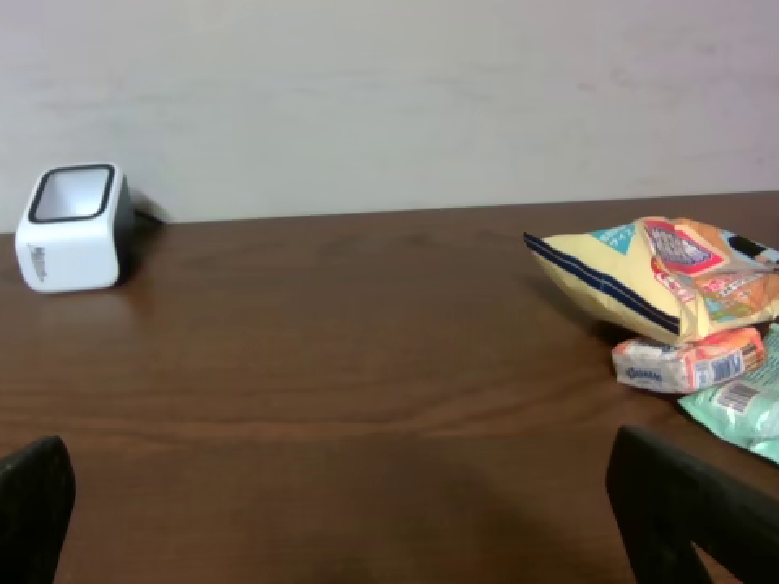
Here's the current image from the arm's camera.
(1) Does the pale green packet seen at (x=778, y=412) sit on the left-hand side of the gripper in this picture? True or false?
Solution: false
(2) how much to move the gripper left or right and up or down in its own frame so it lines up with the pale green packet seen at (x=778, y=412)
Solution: right by 25.5 cm, then down by 11.7 cm
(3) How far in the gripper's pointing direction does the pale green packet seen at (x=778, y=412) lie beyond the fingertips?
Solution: 17.2 cm
